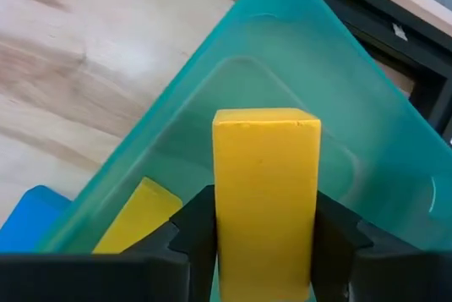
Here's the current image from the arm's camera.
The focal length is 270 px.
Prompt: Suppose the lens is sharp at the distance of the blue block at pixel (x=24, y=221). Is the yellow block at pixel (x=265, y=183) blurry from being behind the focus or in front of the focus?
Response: in front of the focus

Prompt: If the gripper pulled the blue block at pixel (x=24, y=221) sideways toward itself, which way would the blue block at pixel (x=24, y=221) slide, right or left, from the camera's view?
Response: right

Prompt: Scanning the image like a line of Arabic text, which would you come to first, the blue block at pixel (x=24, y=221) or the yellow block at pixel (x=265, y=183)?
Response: the yellow block

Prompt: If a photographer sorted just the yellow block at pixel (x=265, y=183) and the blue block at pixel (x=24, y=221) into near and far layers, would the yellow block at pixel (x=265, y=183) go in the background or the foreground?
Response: the foreground

